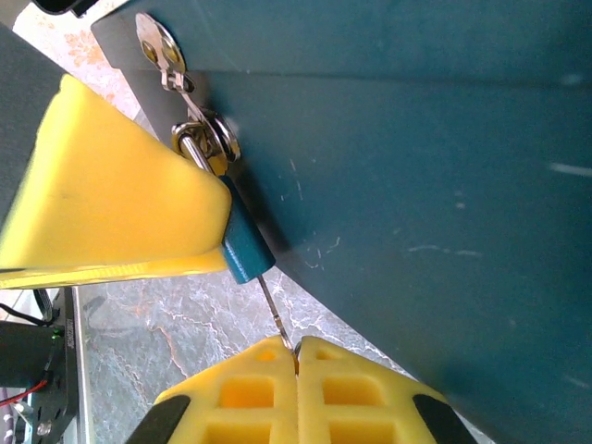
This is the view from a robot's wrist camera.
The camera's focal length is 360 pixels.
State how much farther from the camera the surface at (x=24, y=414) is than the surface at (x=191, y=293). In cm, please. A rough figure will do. The distance from the camera to the surface at (x=24, y=414) minus the distance to the surface at (x=191, y=293) comes out to 11cm.
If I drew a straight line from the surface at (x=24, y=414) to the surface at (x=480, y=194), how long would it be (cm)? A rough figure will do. The vector from the surface at (x=24, y=414) to the surface at (x=480, y=194) has a length of 50cm.
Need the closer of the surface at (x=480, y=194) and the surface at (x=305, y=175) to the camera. From the camera's viewpoint, the closer of the surface at (x=480, y=194) and the surface at (x=305, y=175) is the surface at (x=480, y=194).
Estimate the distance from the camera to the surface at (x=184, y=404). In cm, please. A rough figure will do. The distance between the camera and the surface at (x=184, y=404) comes out to 6cm.
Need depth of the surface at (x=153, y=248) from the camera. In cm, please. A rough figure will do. Looking through the camera, the surface at (x=153, y=248) is about 7cm away.
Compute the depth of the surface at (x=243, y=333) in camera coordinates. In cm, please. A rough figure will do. The surface at (x=243, y=333) is at a depth of 21cm.
